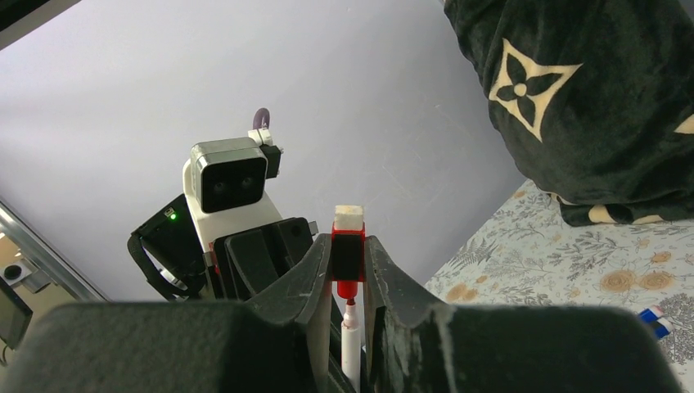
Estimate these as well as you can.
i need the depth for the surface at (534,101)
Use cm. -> 50.0 cm
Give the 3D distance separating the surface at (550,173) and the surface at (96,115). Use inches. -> 33.3 in
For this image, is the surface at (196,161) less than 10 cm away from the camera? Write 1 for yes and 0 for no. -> 0
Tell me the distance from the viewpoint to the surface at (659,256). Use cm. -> 43.1 cm
